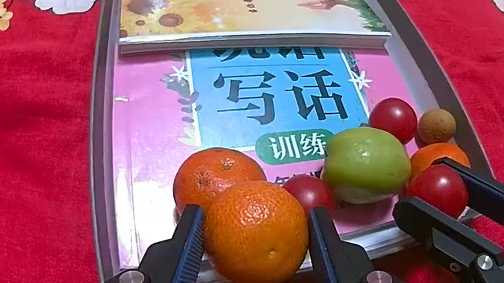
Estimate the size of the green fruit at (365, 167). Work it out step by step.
Actual span ≈ 3.9 cm
Opposite edges: (365, 127), (365, 202)
Span in pixels = 202 - 127 = 75 px
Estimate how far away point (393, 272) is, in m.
0.169
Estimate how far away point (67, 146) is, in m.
0.164
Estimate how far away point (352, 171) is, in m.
0.158
